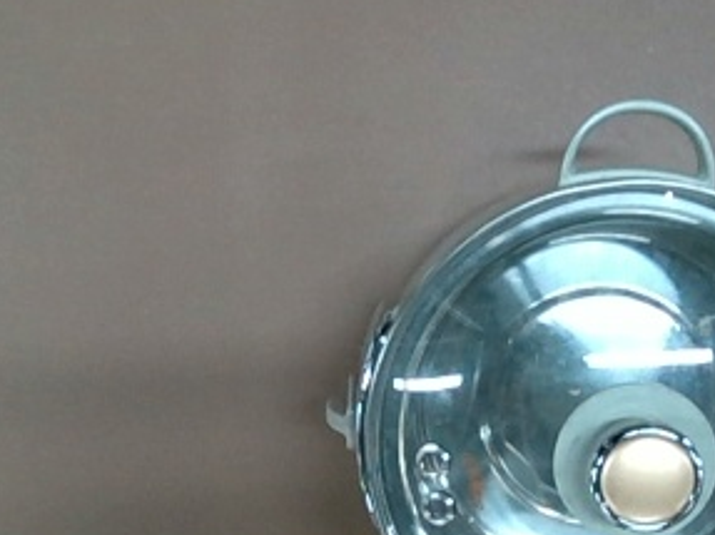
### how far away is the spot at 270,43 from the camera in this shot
56.7 centimetres

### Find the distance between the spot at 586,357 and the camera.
52.2 centimetres

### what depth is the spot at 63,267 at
58.8 centimetres

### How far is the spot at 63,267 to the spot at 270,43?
17.7 centimetres

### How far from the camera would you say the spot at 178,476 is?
58.5 centimetres

